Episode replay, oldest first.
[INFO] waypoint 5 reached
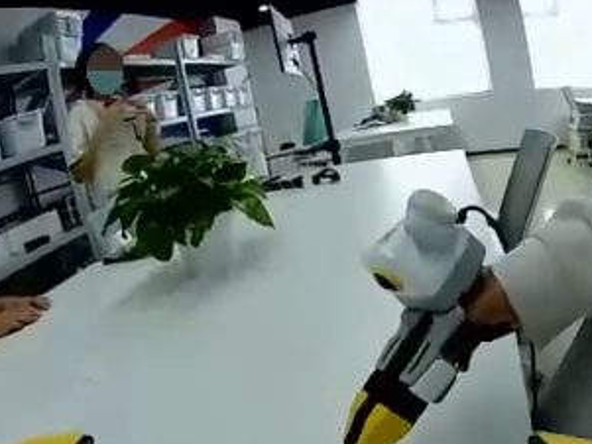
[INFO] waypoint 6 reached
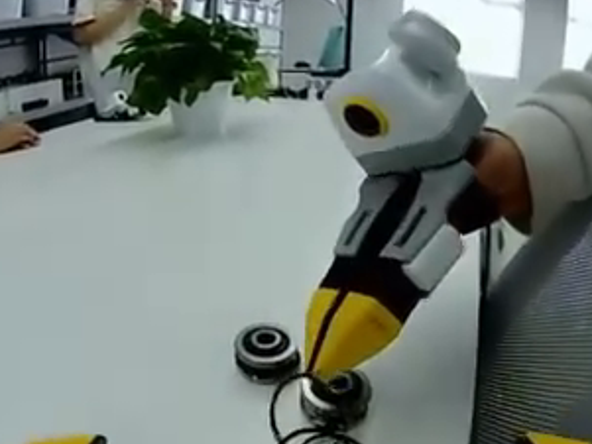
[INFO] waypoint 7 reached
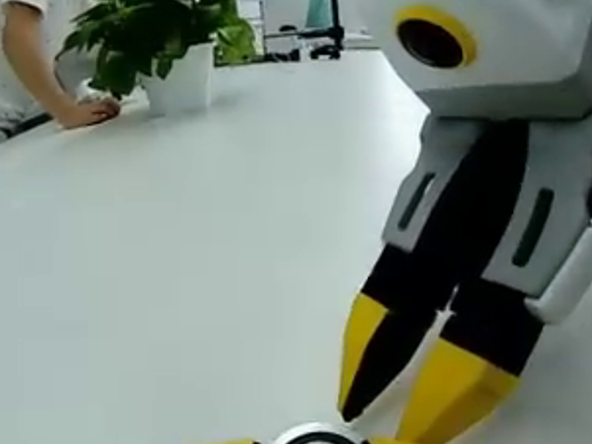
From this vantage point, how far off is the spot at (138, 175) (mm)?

roughly 455 mm

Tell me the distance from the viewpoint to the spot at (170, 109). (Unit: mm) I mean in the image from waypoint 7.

roughly 743 mm

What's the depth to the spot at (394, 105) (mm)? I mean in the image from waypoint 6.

roughly 198 mm

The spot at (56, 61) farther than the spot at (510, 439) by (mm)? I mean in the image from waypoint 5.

roughly 1907 mm

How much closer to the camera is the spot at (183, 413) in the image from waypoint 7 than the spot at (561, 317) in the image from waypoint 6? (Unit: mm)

77 mm

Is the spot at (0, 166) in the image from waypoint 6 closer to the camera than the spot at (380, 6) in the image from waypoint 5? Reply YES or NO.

YES

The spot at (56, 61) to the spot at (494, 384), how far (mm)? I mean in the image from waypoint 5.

roughly 2826 mm

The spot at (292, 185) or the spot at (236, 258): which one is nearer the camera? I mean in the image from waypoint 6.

the spot at (236, 258)

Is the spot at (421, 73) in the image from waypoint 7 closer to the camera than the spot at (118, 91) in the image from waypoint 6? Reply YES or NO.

YES

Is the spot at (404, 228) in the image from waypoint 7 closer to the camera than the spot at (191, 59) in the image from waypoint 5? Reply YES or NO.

YES

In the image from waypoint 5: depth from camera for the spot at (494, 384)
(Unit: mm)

roughly 384 mm

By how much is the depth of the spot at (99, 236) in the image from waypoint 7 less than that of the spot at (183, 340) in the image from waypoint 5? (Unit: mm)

314 mm

